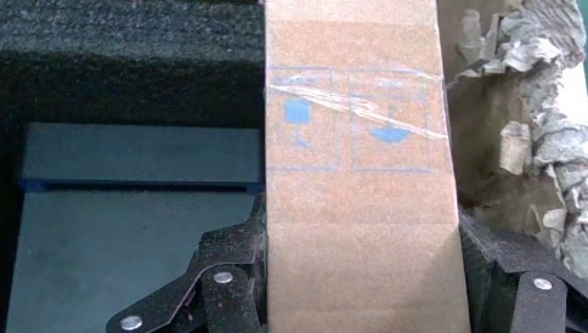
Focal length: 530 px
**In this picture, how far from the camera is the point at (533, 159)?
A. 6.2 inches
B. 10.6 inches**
A

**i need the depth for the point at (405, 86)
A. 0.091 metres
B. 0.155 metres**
B

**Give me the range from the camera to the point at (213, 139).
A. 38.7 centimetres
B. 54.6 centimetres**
A

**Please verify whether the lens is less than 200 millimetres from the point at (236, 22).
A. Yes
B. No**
B

